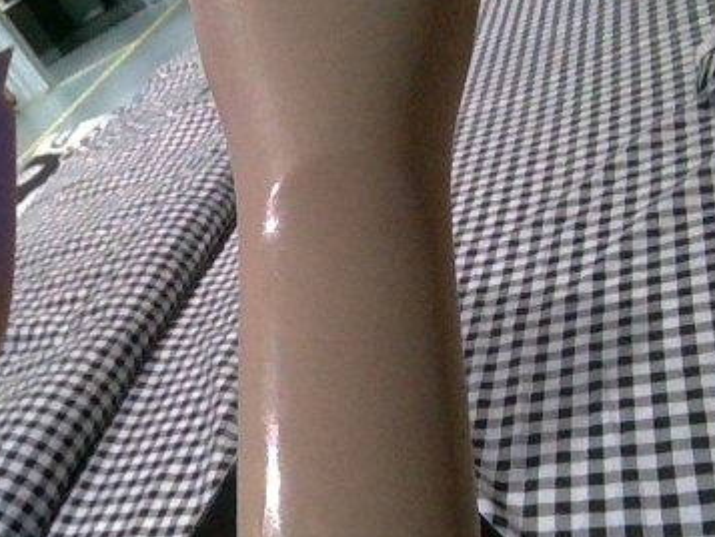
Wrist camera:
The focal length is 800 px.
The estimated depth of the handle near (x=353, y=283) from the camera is 7 cm.
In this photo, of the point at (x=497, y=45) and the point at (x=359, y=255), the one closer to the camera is the point at (x=359, y=255).
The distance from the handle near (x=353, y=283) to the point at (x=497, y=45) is 116 cm.
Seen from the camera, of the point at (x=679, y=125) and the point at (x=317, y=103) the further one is the point at (x=679, y=125).
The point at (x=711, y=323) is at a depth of 59 cm.
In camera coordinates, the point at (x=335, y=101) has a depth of 8 cm.
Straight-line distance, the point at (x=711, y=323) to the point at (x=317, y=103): 57 cm.
